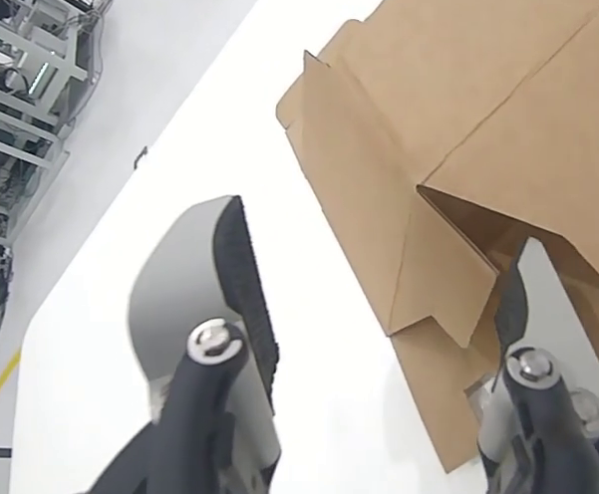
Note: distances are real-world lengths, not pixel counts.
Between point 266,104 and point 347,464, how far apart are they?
0.796 ft

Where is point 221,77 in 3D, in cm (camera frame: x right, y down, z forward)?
(-6.4, -14.1, 40.6)

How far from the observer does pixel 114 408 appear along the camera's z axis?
350 mm

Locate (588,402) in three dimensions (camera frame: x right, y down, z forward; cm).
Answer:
(5.0, 2.8, 7.6)

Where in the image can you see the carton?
[548, 116]

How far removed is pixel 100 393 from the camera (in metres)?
0.375

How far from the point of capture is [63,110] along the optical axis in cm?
364.5

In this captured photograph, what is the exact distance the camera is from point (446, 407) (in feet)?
0.542

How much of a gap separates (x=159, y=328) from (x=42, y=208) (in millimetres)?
3675

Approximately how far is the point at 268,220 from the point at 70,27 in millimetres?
4014

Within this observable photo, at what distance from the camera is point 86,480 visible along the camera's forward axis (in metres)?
0.345

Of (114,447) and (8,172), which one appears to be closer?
(114,447)

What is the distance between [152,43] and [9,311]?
192.4cm

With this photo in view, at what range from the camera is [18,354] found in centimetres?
285.9

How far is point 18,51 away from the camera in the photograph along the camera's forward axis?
10.955 feet

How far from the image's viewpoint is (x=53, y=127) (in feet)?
11.658

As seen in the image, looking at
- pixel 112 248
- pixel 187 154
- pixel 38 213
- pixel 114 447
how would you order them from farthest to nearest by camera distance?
1. pixel 38 213
2. pixel 112 248
3. pixel 187 154
4. pixel 114 447

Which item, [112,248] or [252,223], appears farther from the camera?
[112,248]
